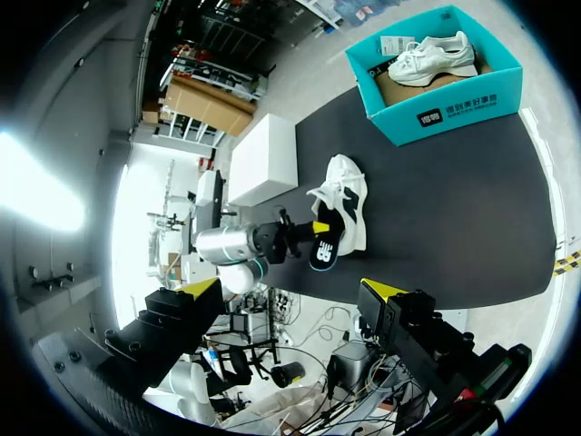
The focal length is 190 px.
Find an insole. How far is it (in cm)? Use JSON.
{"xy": [325, 247], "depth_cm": 44.4}
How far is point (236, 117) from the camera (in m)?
3.244
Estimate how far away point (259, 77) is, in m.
2.981
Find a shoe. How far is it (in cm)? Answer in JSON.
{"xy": [341, 194], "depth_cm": 47.7}
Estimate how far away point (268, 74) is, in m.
3.087
